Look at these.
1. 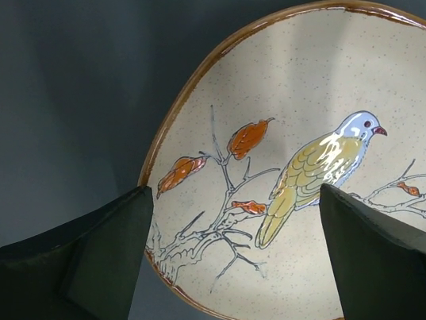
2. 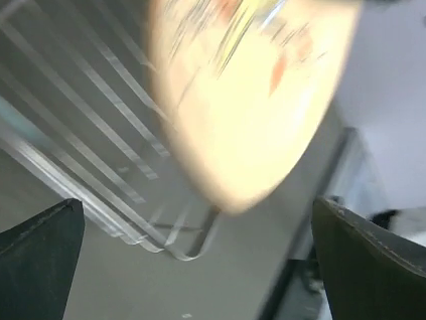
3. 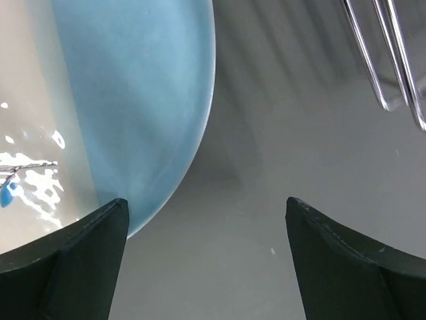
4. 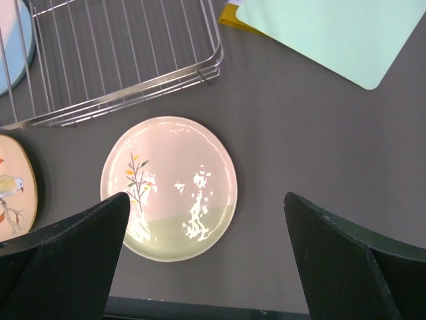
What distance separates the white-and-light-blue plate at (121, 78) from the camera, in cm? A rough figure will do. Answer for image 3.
13 centimeters

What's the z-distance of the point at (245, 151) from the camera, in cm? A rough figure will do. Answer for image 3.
16 centimeters

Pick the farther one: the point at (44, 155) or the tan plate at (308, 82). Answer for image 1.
the point at (44, 155)

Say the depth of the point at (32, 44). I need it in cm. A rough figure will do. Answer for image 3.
12 centimeters

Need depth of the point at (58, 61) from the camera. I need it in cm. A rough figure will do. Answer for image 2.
34 centimeters

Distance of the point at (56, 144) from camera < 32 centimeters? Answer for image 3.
yep

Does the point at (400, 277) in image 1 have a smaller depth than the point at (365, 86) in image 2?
yep

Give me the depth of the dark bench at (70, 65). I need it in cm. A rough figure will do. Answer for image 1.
15 centimeters

